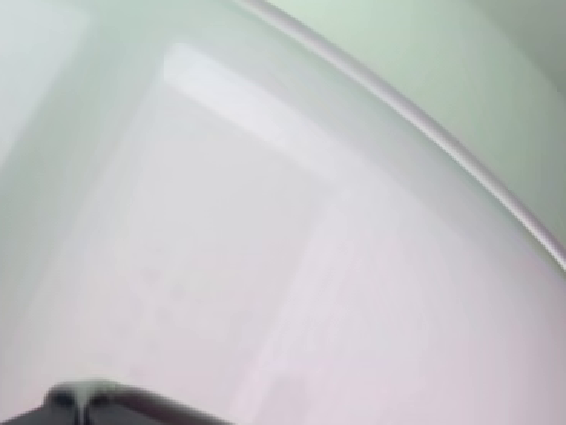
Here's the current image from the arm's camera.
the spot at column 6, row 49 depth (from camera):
71 cm
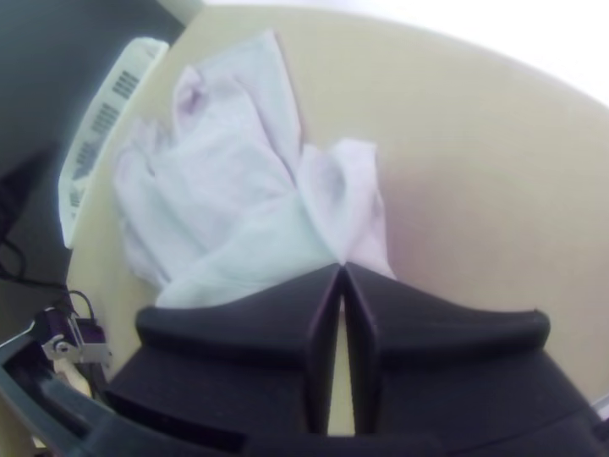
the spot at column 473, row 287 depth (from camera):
20 cm
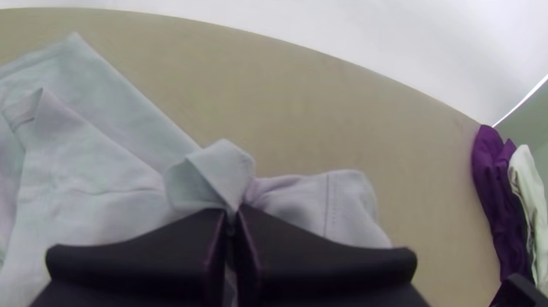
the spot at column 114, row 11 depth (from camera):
23 cm
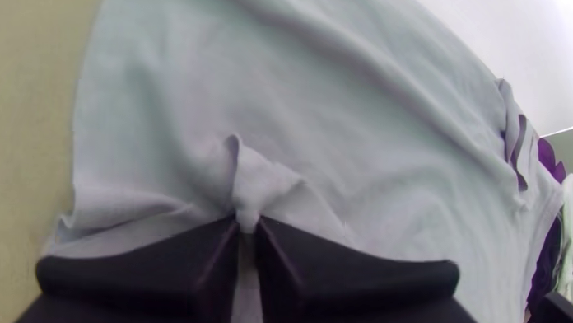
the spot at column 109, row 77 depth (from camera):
11 cm
